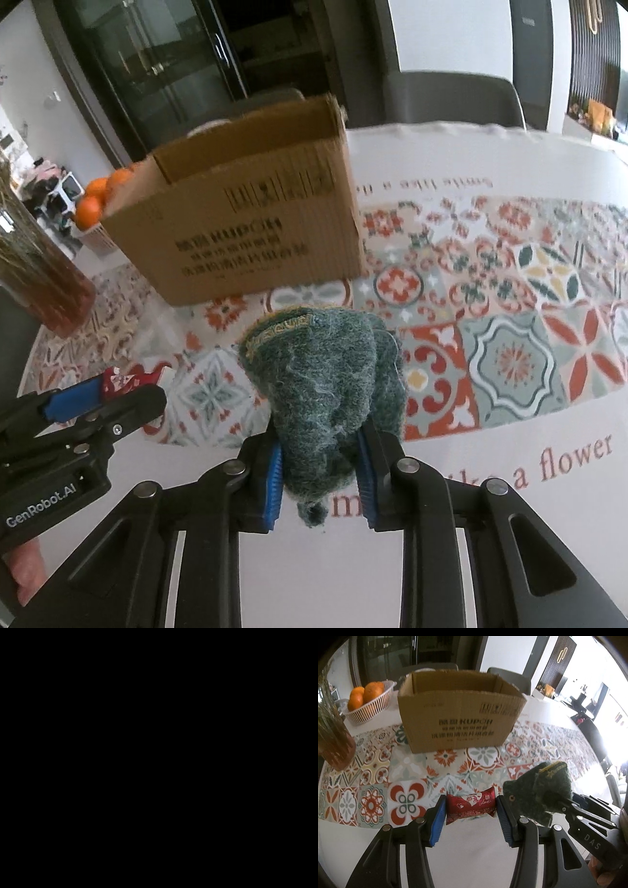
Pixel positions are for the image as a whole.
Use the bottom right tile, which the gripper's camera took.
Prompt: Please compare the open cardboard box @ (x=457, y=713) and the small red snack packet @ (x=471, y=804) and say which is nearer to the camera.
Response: the small red snack packet

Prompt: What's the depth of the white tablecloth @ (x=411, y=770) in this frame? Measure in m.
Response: 0.237 m

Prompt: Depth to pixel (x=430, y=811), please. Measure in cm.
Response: 8.7 cm

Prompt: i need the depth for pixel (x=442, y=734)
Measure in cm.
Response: 22.5 cm

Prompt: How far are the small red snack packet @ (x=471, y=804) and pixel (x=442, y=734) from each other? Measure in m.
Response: 0.165 m

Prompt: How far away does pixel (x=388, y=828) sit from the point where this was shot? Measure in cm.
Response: 6.1 cm

